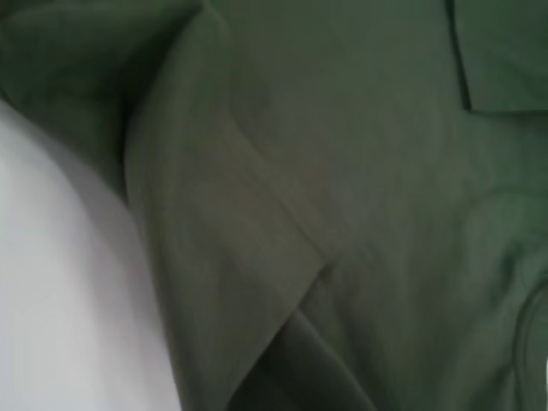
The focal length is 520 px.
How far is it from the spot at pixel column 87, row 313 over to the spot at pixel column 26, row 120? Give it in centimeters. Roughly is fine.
My estimate is 8 cm.
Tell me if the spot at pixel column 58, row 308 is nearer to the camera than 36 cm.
Yes
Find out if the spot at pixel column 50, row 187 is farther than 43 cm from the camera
No
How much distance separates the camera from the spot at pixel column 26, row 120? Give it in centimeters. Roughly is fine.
The depth is 22 cm.
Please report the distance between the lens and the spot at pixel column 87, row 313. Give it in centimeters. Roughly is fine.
21 cm.
